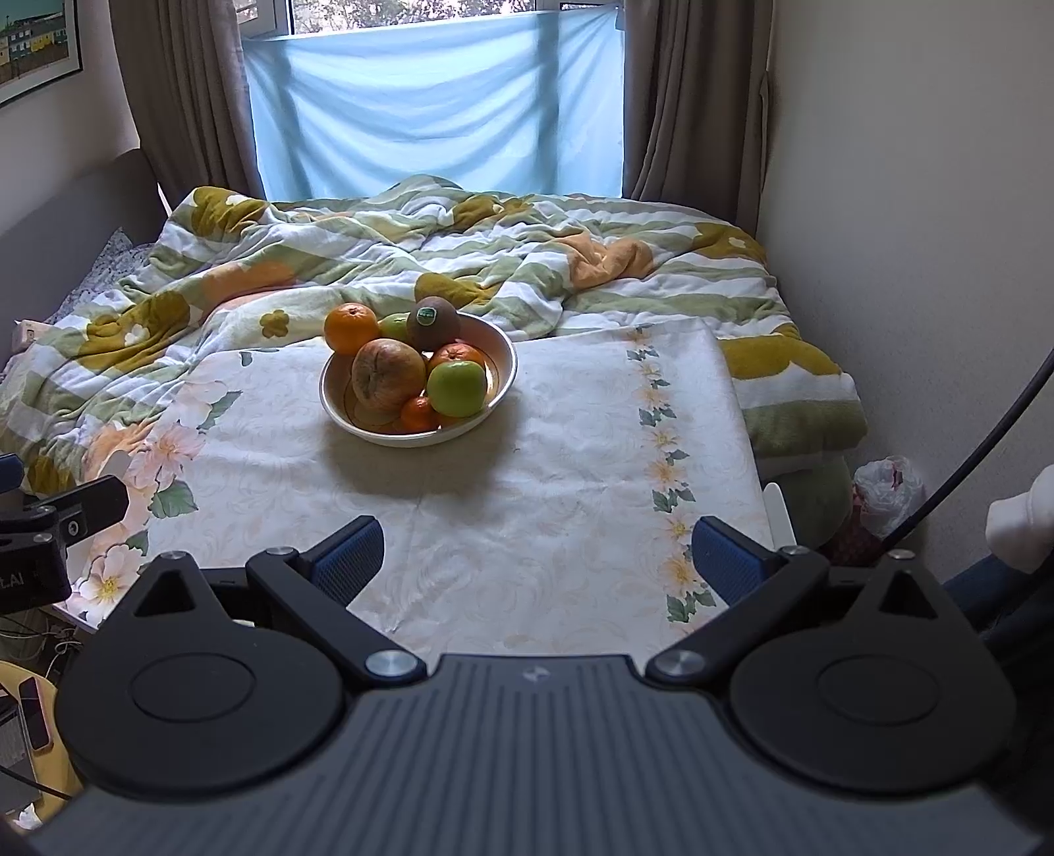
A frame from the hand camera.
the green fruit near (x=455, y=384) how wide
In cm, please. 5.1 centimeters
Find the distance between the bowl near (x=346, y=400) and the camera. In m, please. 0.473 meters
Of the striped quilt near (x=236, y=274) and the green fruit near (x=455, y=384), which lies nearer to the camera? the green fruit
